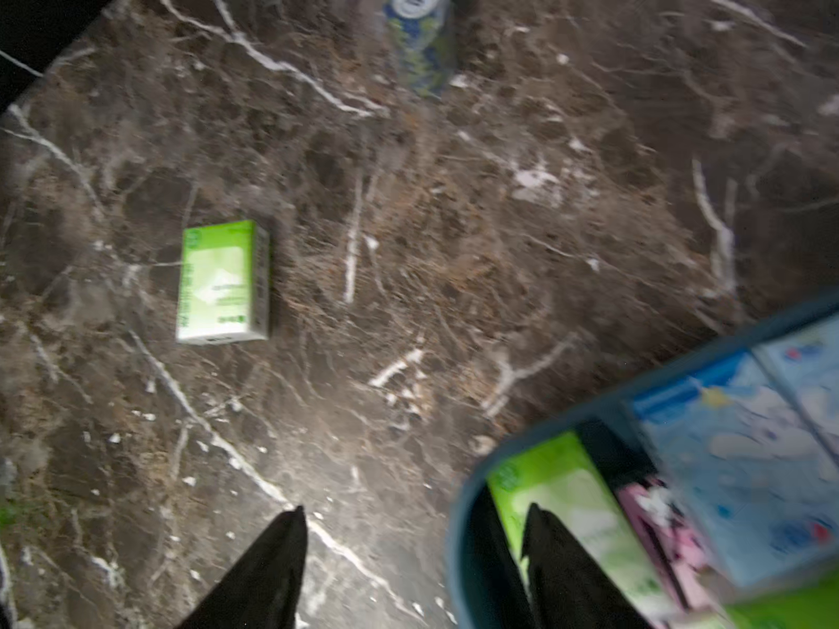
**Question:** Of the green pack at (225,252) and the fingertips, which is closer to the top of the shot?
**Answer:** The green pack at (225,252)

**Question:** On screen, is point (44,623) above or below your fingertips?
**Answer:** Below

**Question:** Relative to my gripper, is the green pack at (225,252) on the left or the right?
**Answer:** left

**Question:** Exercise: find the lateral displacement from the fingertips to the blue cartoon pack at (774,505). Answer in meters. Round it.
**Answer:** 0.14 to the right

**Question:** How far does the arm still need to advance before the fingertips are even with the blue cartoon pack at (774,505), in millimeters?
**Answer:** 28

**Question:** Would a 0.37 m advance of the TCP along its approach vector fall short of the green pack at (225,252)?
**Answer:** No

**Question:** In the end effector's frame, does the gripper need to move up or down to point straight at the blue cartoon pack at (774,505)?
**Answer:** down

